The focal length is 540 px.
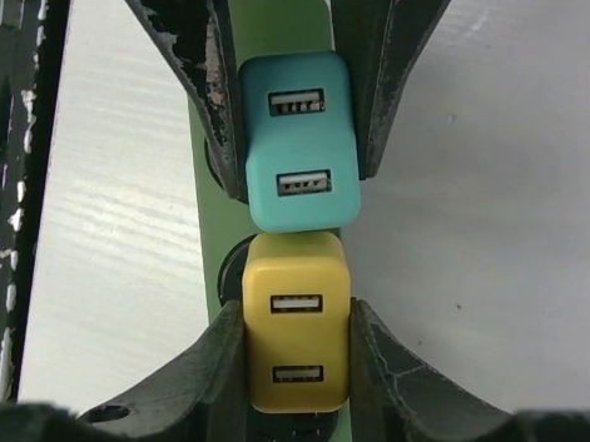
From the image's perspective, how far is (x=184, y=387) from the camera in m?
0.084

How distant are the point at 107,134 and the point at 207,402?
0.165 meters

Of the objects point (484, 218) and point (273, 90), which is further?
point (484, 218)

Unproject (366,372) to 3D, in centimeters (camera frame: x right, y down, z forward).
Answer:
(1.3, 2.7, 9.6)

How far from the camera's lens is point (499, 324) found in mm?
202

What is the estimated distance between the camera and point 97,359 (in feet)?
0.751

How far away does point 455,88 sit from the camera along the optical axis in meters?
0.196

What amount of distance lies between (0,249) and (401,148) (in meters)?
0.170

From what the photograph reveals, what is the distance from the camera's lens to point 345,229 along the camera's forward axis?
207mm

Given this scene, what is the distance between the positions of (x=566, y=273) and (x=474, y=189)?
0.046 metres

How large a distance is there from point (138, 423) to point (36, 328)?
19.1cm

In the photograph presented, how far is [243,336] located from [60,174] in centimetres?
13.8

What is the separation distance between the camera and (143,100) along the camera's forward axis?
0.213m

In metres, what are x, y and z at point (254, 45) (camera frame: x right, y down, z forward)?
(-0.012, -0.053, 0.166)

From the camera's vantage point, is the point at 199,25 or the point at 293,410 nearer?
the point at 199,25

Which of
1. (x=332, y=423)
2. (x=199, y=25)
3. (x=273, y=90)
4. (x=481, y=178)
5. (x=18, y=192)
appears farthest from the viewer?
(x=18, y=192)

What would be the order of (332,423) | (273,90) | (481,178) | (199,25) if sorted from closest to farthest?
(199,25) < (273,90) < (332,423) < (481,178)

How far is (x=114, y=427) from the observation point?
0.211 feet

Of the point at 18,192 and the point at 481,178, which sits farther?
the point at 18,192

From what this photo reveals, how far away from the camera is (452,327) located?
20.5cm

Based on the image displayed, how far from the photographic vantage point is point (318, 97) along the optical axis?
0.399 ft

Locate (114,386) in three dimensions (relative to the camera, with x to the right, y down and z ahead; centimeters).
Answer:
(-7.7, 7.1, 22.9)

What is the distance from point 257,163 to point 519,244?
0.121m
